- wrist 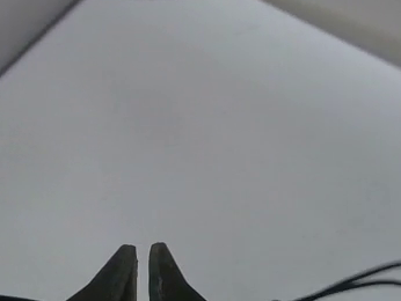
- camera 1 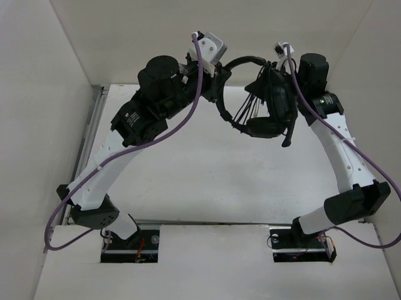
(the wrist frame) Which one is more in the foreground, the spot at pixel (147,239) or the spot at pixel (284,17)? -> the spot at pixel (147,239)
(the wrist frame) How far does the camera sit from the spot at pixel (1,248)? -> about 601 mm
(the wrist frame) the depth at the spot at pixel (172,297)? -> about 94 mm
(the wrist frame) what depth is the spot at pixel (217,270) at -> about 515 mm
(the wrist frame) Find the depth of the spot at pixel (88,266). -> about 555 mm
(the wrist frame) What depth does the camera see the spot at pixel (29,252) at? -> about 587 mm
